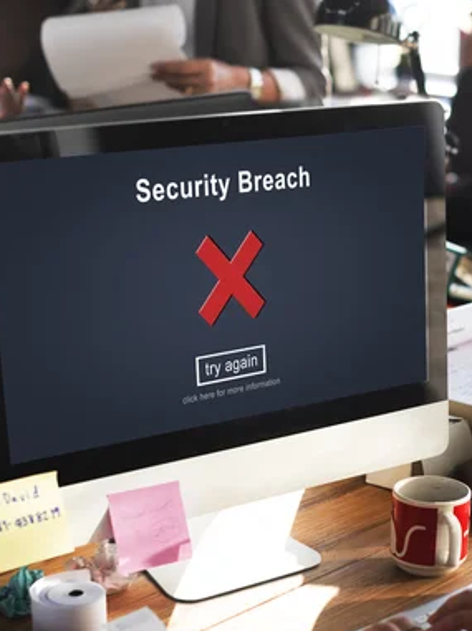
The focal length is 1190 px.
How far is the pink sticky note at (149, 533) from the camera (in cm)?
124.5
